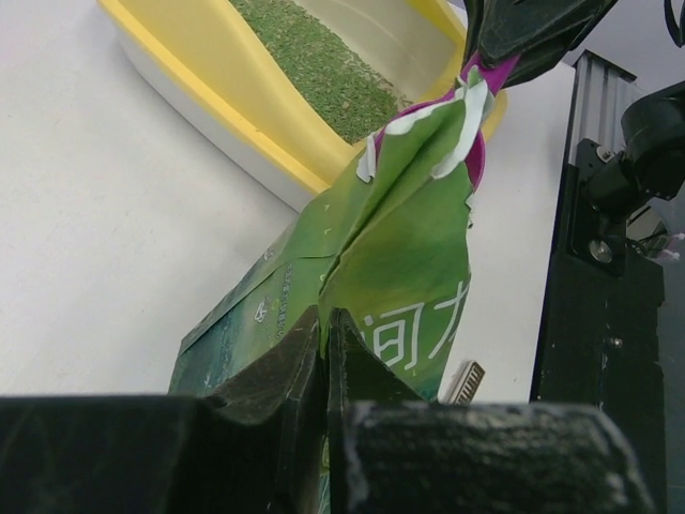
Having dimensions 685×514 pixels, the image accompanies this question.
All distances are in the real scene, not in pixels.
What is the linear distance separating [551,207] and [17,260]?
0.526 meters

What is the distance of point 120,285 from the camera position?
35.9 cm

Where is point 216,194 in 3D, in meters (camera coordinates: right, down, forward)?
(-0.113, -0.056, 0.421)

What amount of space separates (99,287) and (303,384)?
323mm

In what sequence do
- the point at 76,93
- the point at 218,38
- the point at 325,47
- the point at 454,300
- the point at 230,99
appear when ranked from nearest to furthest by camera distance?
the point at 454,300
the point at 218,38
the point at 230,99
the point at 76,93
the point at 325,47

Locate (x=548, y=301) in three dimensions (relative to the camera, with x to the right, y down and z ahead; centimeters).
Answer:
(21.0, 4.5, 46.8)

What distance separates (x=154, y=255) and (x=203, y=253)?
0.127ft

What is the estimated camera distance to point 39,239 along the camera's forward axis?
35.9 centimetres

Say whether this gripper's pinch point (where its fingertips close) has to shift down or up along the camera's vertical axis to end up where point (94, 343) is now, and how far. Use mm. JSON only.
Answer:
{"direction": "down", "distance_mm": 44}

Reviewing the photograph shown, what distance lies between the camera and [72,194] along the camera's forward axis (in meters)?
0.383

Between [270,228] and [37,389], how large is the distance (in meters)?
0.211

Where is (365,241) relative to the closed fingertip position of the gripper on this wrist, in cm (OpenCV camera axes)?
(1.1, -2.3, 0.8)

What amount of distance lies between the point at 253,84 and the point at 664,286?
497mm

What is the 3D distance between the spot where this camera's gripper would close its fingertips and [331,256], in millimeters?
19

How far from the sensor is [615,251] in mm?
520

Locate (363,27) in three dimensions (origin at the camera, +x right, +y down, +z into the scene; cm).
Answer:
(2.2, -24.4, 49.5)

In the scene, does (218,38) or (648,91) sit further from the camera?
(648,91)

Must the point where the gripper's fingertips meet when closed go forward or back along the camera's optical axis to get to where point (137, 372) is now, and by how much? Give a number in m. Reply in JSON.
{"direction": "forward", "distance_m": 0.184}

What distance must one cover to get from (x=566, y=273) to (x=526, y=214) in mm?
78

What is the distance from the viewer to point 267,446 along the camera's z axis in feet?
0.158

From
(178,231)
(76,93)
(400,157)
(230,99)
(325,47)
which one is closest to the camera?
(400,157)

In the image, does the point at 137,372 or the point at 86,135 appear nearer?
the point at 137,372

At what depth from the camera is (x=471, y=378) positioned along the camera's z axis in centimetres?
39.8

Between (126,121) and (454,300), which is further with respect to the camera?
(126,121)

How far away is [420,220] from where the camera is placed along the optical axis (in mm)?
168

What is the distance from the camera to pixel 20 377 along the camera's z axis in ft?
1.023

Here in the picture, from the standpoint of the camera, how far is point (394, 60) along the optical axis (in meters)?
0.491
